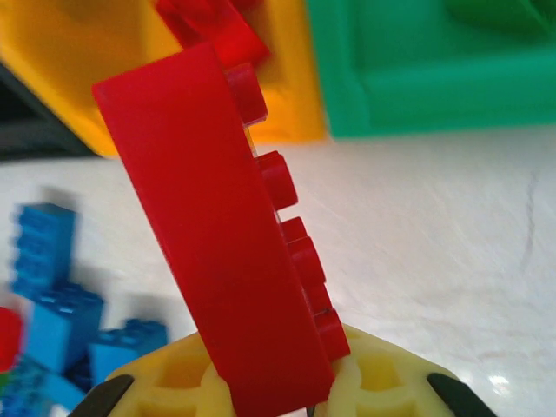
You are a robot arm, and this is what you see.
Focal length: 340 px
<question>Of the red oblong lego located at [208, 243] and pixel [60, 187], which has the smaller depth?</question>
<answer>the red oblong lego located at [208, 243]</answer>
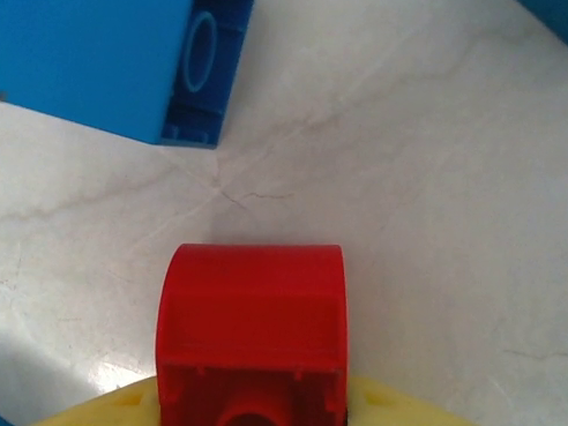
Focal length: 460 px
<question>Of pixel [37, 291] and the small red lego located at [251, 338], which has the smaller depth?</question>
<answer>the small red lego located at [251, 338]</answer>
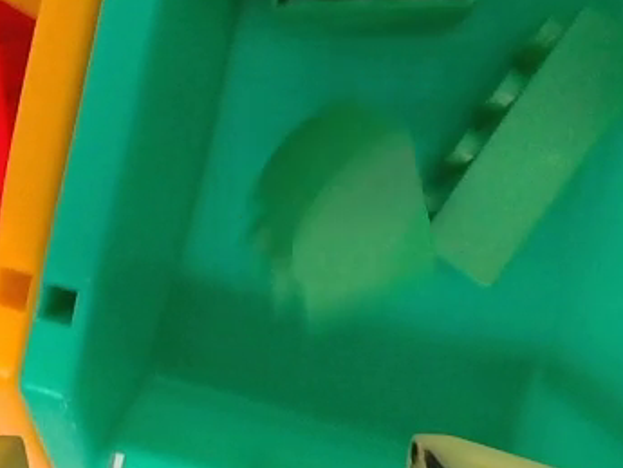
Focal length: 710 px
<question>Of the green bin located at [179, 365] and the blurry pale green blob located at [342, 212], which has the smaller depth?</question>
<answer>the blurry pale green blob</answer>
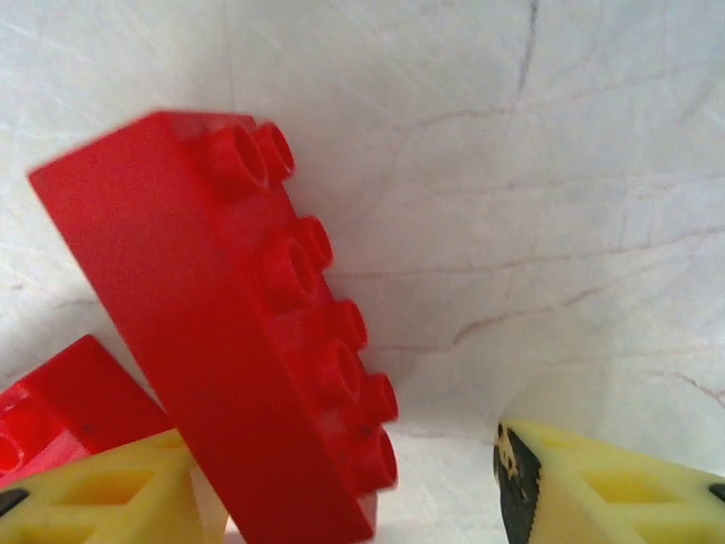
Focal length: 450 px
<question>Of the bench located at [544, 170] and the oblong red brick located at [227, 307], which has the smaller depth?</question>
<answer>the oblong red brick</answer>
